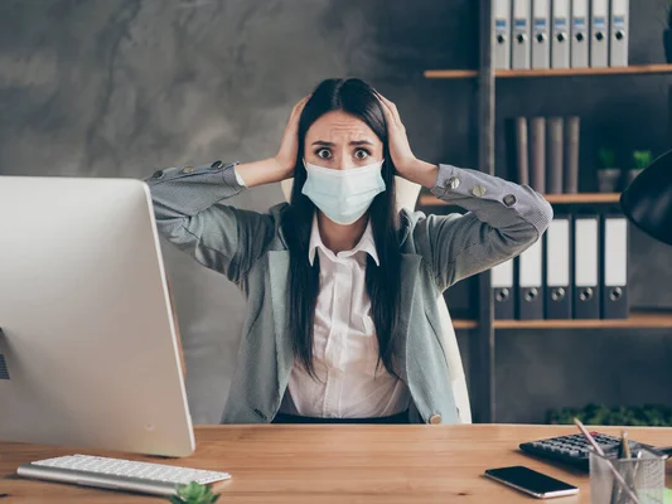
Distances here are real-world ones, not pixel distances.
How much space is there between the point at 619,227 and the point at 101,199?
225cm

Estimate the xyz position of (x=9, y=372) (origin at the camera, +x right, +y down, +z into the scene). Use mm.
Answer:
(-398, 147, 1119)

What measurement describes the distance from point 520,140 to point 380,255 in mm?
1085

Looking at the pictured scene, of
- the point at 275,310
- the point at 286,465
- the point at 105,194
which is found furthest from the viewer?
the point at 275,310

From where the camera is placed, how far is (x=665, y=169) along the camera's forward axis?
1195 millimetres

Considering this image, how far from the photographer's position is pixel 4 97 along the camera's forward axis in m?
3.36

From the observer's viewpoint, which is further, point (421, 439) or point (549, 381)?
point (549, 381)

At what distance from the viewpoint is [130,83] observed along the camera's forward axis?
10.9 feet

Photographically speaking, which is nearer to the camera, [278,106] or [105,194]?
[105,194]

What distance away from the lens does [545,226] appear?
2.01m

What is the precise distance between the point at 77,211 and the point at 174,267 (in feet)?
7.91

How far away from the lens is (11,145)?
3.37 metres

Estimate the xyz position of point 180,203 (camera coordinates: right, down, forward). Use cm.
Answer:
(-35, -11, 206)

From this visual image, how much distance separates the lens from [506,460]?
1.36 meters

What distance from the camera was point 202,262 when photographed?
2.12 meters

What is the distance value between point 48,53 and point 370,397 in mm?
2050

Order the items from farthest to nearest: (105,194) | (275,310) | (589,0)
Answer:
1. (589,0)
2. (275,310)
3. (105,194)

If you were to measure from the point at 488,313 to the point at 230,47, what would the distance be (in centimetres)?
132

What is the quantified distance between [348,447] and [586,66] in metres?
1.90

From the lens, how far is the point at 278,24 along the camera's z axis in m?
3.28

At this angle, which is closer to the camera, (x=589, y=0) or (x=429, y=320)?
(x=429, y=320)

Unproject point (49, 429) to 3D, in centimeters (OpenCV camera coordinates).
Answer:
(-37, 23, 120)

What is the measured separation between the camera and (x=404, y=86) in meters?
3.25
